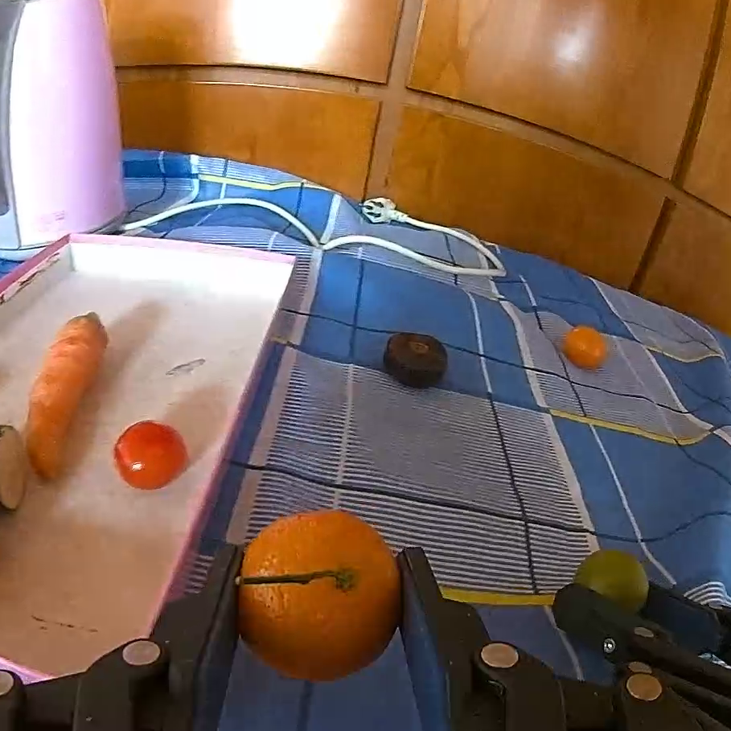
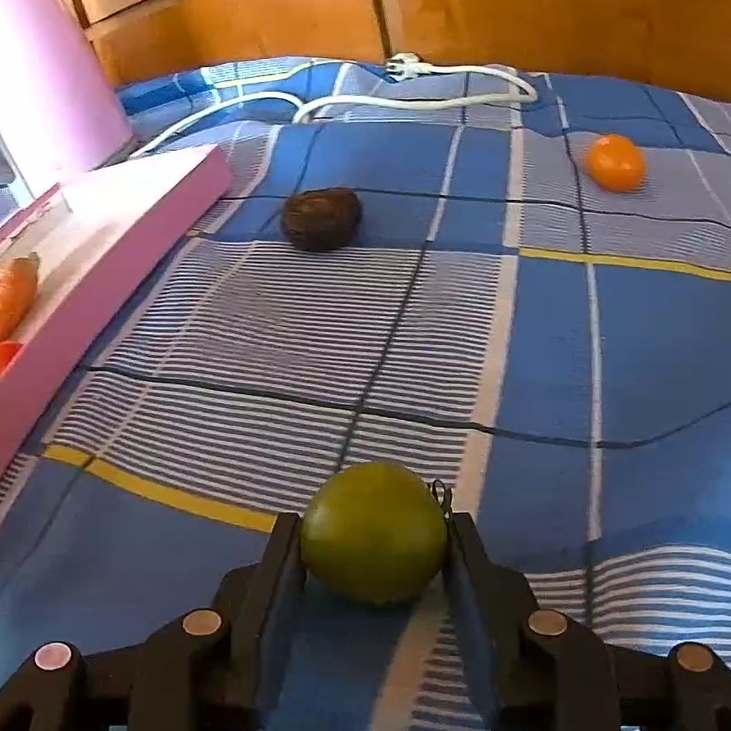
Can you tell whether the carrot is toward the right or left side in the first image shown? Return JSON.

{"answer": "left"}

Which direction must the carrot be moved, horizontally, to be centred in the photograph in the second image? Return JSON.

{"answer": "right"}

